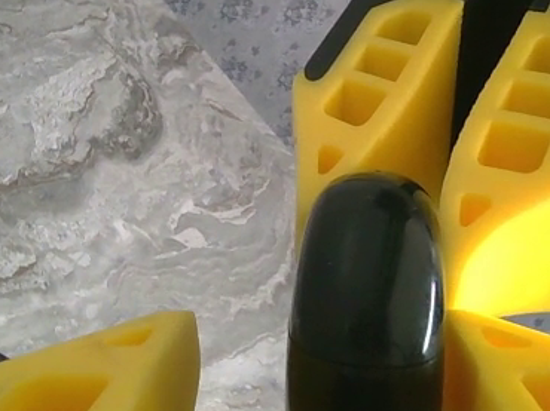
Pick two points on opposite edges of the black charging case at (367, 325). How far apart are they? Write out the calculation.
True span ≈ 2.0 cm
Edges: (290, 325), (442, 325)
Apparent span = 442 - 290 = 152 px
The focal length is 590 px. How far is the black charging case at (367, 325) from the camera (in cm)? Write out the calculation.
Depth = focal length · true span / apparent span = 590 · 2.0 / 152 = 7.8 cm
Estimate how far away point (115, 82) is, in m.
0.547
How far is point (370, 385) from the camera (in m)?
0.069
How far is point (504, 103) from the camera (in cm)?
11.0
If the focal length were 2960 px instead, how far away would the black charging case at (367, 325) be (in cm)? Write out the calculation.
Depth = focal length · true span / apparent span = 2960 · 2.0 / 152 = 38.9 cm
